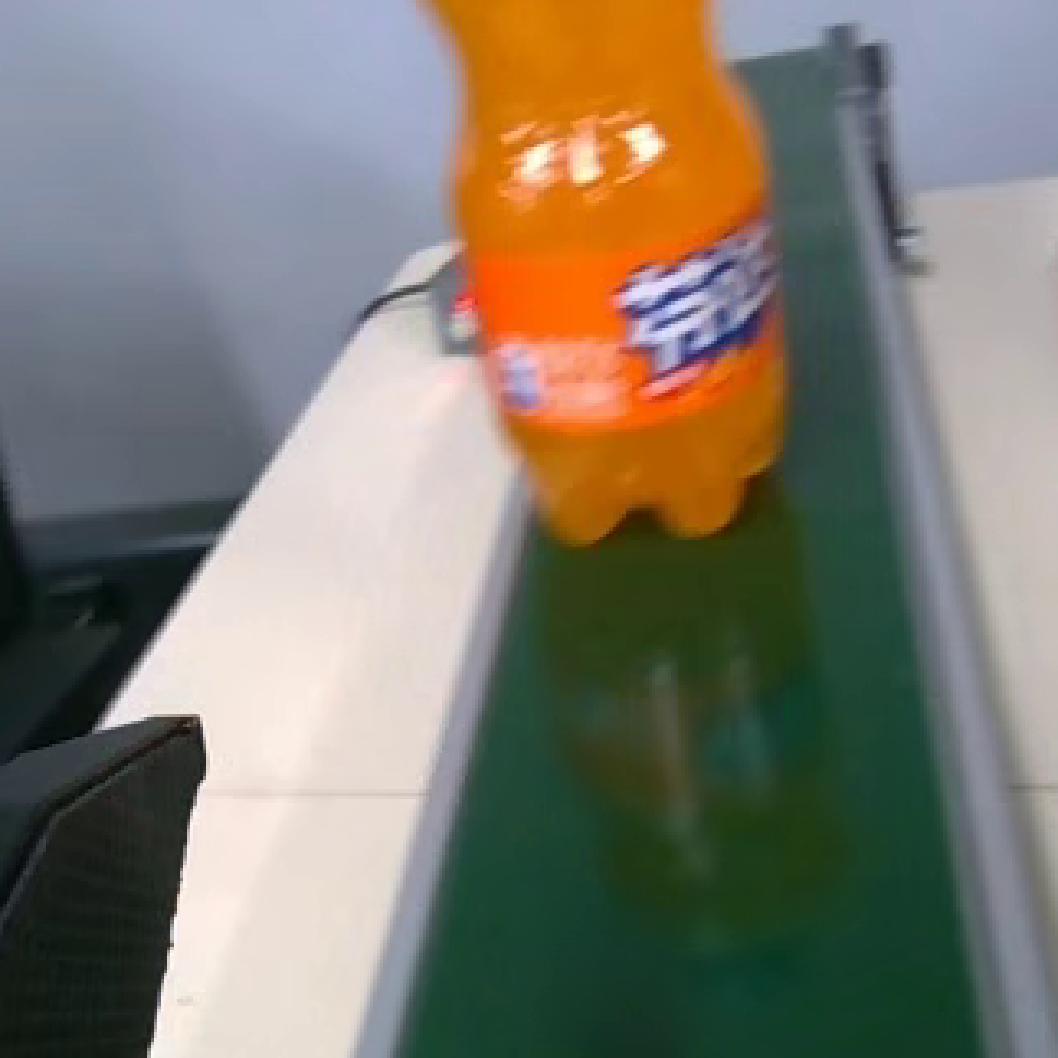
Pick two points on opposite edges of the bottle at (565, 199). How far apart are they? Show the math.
Real span ≈ 6.3 cm
Edges: (456, 215), (764, 170)
Span in the image = √((764 - 456)² + (215 - 170)²) = 311 px
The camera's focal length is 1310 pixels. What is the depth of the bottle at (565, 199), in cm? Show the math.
Depth = focal length · real span / span in the image = 1310 · 6.3 / 311 = 26.5 cm
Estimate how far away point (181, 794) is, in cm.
9.7
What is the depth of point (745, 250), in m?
0.261
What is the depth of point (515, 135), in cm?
25.5
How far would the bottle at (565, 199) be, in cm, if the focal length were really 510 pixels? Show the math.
Depth = focal length · real span / span in the image = 510 · 6.3 / 311 = 10.3 cm
